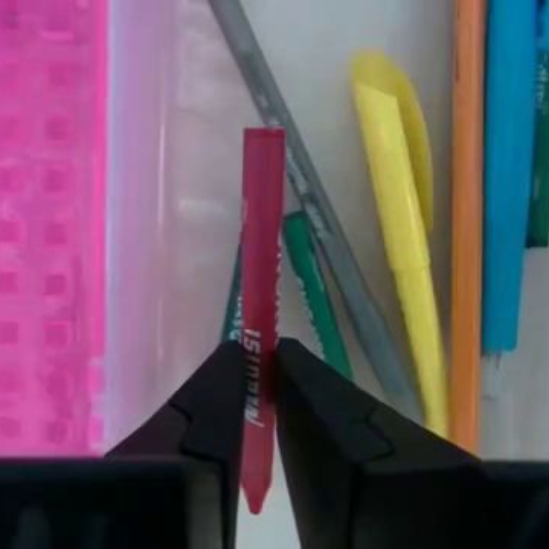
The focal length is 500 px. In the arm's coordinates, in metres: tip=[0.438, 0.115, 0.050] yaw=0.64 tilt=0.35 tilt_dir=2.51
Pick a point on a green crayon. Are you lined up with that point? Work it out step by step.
Green crayon: pixel (313, 298)
Spot straight below the gripper: (266, 337)
Error right in the image: about 0.015 m
Error up in the image: about 0.013 m
Image right, in the arm's axes = (cos(yaw), sin(yaw)) = (cos(0.64), sin(0.64)) = (0.802, 0.597)
Image up, in the arm's axes = (-sin(yaw), cos(yaw)) = (-0.597, 0.802)
Move = error right * image right + error up * image up = 0.015 * (0.802, 0.597) + 0.013 * (-0.597, 0.802) = (0.004, 0.019) m
Target = tip + move = (0.438, 0.115) + (0.004, 0.019) = (0.442, 0.134) m
Length of the move = sqrt(0.004^2 + 0.019^2) = 0.019 m
Lined up (within 0.02 m)? 0.019 < 0.02, so yes
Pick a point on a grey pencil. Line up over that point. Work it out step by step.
Grey pencil: pixel (313, 199)
Spot straight below the gripper: (266, 337)
Error right in the image: about 0.014 m
Error up in the image: about 0.043 m
Image right, in the arm's axes = (cos(yaw), sin(yaw)) = (cos(0.64), sin(0.64)) = (0.802, 0.597)
Image up, in the arm's axes = (-sin(yaw), cos(yaw)) = (-0.597, 0.802)
Move = error right * image right + error up * image up = 0.014 * (0.802, 0.597) + 0.043 * (-0.597, 0.802) = (-0.014, 0.043) m
Target = tip + move = (0.438, 0.115) + (-0.014, 0.043) = (0.424, 0.158) m
Length of the move = sqrt((-0.014)^2 + 0.043^2) = 0.045 m
Lined up before moving (within 0.02 m)? 0.045 >= 0.02, so no
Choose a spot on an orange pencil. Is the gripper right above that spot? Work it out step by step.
Orange pencil: pixel (467, 214)
Spot straight below the gripper: (266, 337)
Error right in the image: about 0.057 m
Error up in the image: about 0.036 m
Image right, in the arm's axes = (cos(yaw), sin(yaw)) = (cos(0.64), sin(0.64)) = (0.802, 0.597)
Image up, in the arm's axes = (-sin(yaw), cos(yaw)) = (-0.597, 0.802)
Move = error right * image right + error up * image up = 0.057 * (0.802, 0.597) + 0.036 * (-0.597, 0.802) = (0.024, 0.063) m
Target = tip + move = (0.438, 0.115) + (0.024, 0.063) = (0.462, 0.178) m
Length of the move = sqrt(0.024^2 + 0.063^2) = 0.067 m
Lined up (within 0.02 m)? 0.067 >= 0.02, so no
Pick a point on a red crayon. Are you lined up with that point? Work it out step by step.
Red crayon: pixel (258, 305)
Spot straight below the gripper: (266, 337)
Error right in the image: about -0.001 m
Error up in the image: about 0.014 m
Image right, in the arm's axes = (cos(yaw), sin(yaw)) = (cos(0.64), sin(0.64)) = (0.802, 0.597)
Image up, in the arm's axes = (-sin(yaw), cos(yaw)) = (-0.597, 0.802)
Move = error right * image right + error up * image up = -0.001 * (0.802, 0.597) + 0.014 * (-0.597, 0.802) = (-0.009, 0.011) m
Target = tip + move = (0.438, 0.115) + (-0.009, 0.011) = (0.429, 0.126) m
Length of the move = sqrt((-0.009)^2 + 0.011^2) = 0.014 m
Lined up (within 0.02 m)? 0.014 < 0.02, so yes
